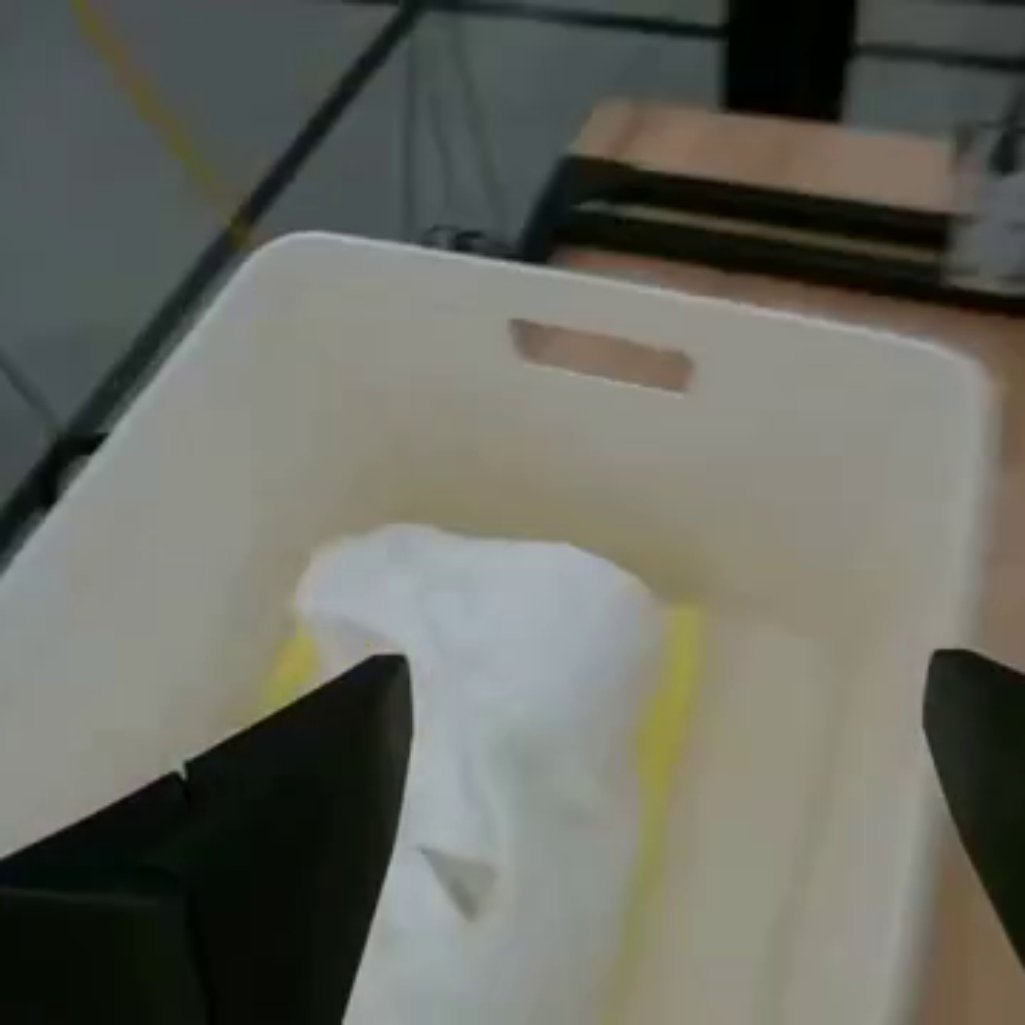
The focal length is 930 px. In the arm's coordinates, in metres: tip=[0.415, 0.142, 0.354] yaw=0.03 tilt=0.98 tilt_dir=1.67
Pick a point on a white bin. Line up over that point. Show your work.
White bin: at (345, 411)
Going straight down, the gripper lands: below the picture
Offset right in the picture: about -0.139 m
Offset up in the picture: about 0.243 m
Picture right, in the arm's axes = (cos(yaw), sin(yaw)) = (cos(0.03), sin(0.03)) = (1.000, 0.030)
Picture up, in the arm's axes = (-sin(yaw), cos(yaw)) = (-0.030, 1.000)
Move = offset right * picture right + offset up * picture up = -0.139 * (1.000, 0.030) + 0.243 * (-0.030, 1.000) = (-0.146, 0.239) m
New position = tip + move = (0.415, 0.142) + (-0.146, 0.239) = (0.269, 0.381) m
Length of the move = sqrt((-0.146)^2 + 0.239^2) = 0.280 m
Lined up already (within 0.02 m)? 0.280 >= 0.02, so no
